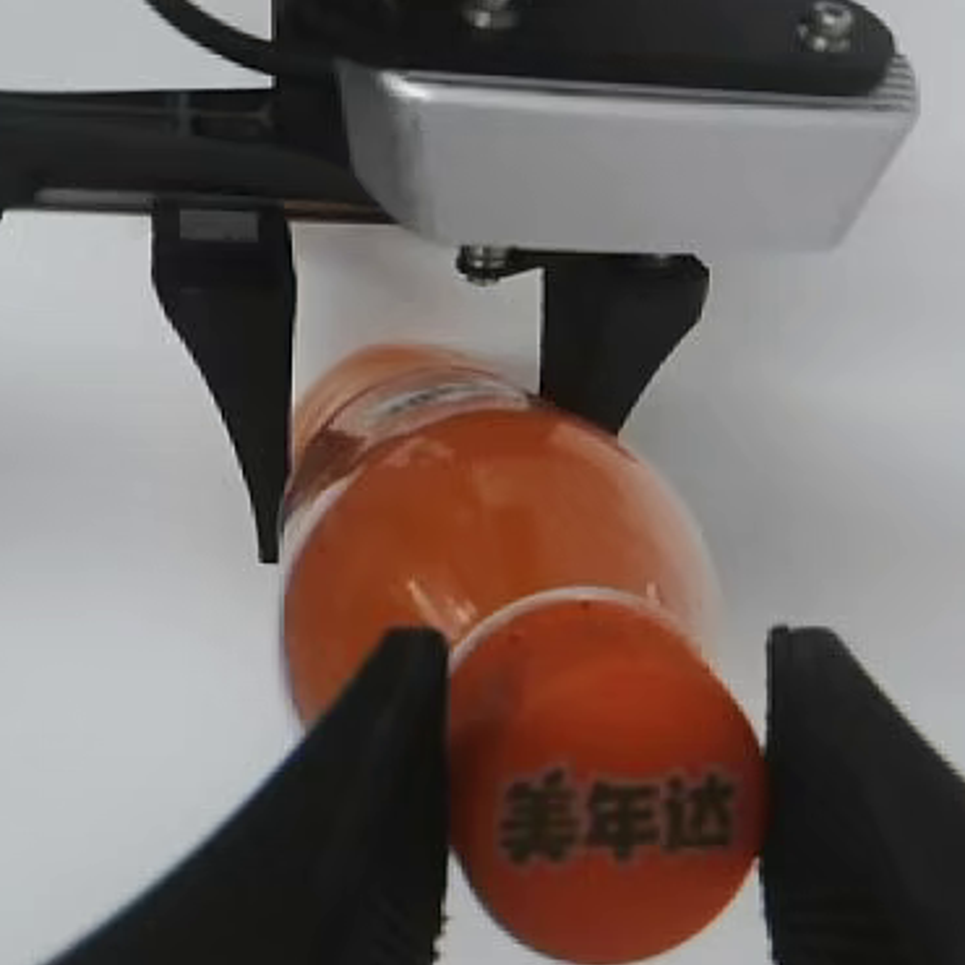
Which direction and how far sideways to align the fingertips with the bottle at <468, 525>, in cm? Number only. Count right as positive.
-1.6

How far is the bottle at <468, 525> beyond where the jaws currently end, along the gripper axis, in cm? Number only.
3.5

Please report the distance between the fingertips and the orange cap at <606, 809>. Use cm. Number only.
1.3

